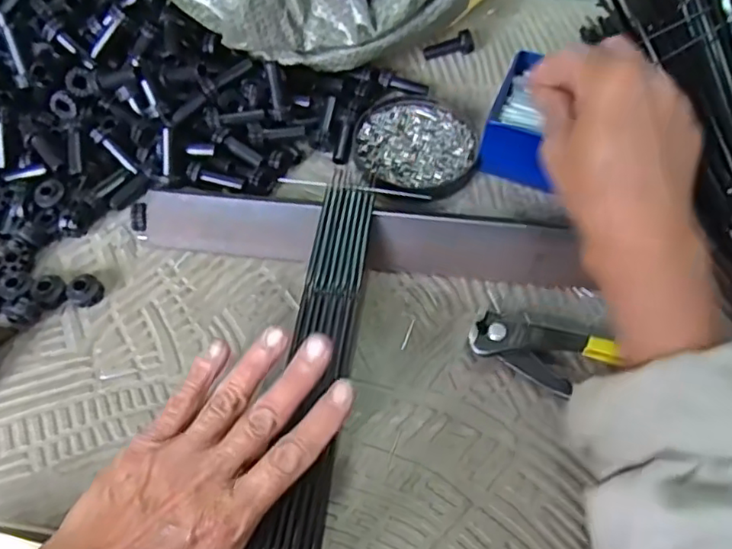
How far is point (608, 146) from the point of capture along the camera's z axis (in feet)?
0.87

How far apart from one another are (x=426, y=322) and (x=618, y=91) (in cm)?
15.7

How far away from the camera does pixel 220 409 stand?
29.1 cm

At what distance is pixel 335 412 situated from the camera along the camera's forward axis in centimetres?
27.5

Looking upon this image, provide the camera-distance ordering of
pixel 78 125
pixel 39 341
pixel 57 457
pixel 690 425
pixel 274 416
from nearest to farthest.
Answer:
pixel 690 425
pixel 274 416
pixel 57 457
pixel 39 341
pixel 78 125

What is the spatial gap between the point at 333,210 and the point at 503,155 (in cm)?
12.1

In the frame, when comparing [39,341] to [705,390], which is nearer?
[705,390]

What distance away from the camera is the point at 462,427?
318mm

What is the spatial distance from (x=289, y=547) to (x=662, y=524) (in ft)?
0.54

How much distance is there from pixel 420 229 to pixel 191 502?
0.646 feet

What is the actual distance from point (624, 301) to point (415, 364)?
12.0cm

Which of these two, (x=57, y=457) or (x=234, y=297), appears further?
(x=234, y=297)

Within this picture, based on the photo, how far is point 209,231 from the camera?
1.237ft

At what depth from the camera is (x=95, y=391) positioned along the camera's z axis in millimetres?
332

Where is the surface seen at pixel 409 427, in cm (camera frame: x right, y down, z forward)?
(2.3, 8.1, 31.9)

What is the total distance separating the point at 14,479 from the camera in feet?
1.00

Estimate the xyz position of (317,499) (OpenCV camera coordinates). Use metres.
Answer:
(-0.024, 0.111, 0.297)

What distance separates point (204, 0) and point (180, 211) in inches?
5.21

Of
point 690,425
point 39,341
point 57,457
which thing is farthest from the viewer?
point 39,341

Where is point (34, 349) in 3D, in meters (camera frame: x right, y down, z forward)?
(-0.189, 0.043, 0.345)

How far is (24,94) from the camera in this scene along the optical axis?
397 millimetres

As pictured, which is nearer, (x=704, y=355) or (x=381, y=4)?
(x=704, y=355)

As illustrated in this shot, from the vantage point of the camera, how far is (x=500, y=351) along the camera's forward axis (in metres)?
0.33
